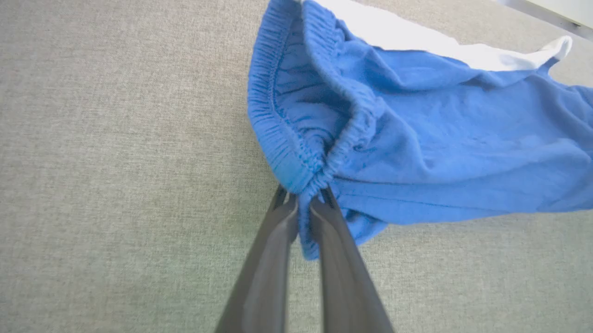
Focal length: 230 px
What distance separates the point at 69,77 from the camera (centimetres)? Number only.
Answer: 15.6
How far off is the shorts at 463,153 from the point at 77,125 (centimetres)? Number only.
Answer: 27.3
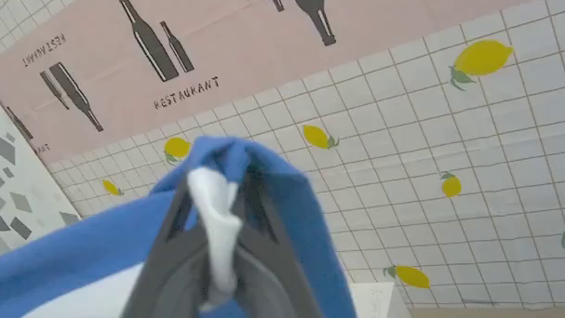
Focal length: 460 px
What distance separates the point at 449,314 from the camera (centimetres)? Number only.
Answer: 96.4
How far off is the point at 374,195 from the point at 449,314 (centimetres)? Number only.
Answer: 30.0
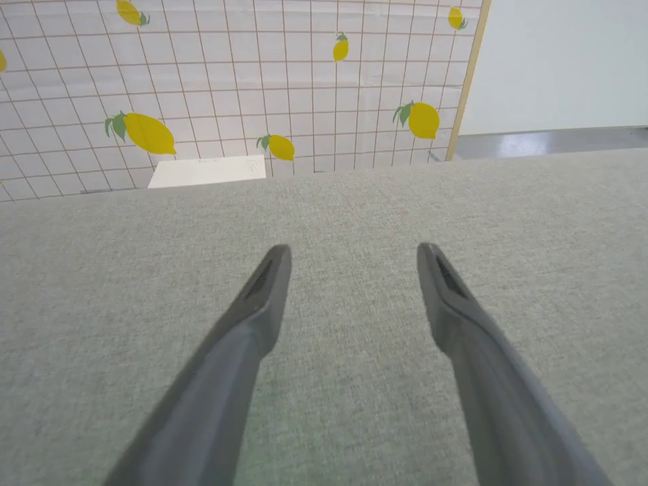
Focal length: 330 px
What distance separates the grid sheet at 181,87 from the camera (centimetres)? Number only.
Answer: 61.3
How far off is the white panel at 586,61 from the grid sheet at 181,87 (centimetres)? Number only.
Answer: 111.8
